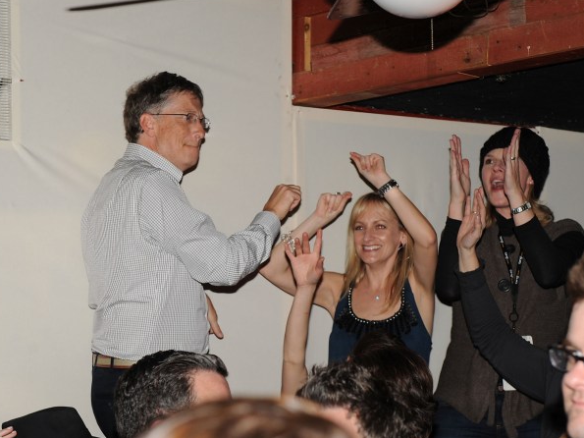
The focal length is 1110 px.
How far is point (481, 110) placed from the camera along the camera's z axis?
5409 millimetres

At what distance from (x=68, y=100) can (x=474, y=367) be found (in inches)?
74.9

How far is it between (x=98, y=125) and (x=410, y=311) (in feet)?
4.83

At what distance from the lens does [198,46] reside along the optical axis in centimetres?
473

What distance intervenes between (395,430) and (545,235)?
5.83ft

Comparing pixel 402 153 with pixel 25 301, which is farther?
pixel 402 153

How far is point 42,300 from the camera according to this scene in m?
4.29

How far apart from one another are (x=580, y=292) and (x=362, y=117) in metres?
3.35

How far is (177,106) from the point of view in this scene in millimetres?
4241

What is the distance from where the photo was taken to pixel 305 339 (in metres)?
4.70

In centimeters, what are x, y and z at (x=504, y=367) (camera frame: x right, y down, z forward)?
(70, 49, 364)

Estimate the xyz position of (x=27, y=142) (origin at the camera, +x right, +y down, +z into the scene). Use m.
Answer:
(-1.02, -0.29, 4.31)

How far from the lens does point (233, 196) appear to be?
4787mm

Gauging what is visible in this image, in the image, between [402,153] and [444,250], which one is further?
[402,153]

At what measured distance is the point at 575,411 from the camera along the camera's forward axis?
5.97 feet

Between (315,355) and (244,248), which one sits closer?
(244,248)

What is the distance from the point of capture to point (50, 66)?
438 centimetres

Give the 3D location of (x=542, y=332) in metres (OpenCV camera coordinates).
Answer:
(0.94, 0.43, 4.14)

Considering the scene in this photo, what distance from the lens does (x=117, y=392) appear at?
291cm

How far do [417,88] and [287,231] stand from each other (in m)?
0.84

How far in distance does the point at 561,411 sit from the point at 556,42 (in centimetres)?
175
